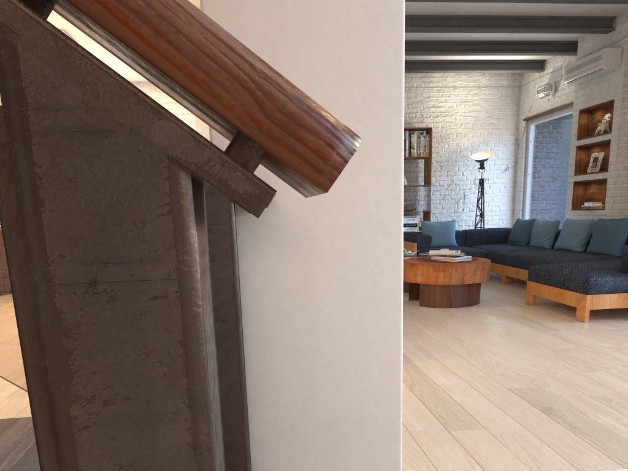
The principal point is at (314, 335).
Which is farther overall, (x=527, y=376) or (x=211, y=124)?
(x=527, y=376)

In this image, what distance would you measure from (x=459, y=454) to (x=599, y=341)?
2300 millimetres

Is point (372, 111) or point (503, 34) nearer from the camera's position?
point (372, 111)

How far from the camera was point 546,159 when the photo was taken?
26.7 ft

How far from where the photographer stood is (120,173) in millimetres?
273

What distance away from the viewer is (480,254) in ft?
23.8

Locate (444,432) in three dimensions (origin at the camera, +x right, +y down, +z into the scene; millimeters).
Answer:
(592, 443, 2427)

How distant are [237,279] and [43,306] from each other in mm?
903

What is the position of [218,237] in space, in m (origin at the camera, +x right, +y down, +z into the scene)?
(-0.21, -0.21, 1.16)

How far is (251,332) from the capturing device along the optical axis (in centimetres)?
131

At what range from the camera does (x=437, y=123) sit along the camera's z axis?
8.57m

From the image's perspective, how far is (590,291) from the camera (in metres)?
4.47

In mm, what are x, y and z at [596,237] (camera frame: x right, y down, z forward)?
(3150, -1088, 5964)

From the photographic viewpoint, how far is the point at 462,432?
2429 millimetres

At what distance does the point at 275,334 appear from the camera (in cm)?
132

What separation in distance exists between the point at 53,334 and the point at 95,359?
0.03m

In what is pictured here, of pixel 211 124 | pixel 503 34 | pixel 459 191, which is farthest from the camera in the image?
pixel 459 191

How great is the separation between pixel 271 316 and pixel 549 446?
1545mm

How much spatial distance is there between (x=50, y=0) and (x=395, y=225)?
3.45ft

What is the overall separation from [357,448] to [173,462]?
114 cm

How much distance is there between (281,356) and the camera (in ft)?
4.37

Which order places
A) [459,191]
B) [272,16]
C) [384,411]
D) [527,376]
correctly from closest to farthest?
[272,16]
[384,411]
[527,376]
[459,191]

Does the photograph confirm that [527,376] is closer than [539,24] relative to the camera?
Yes
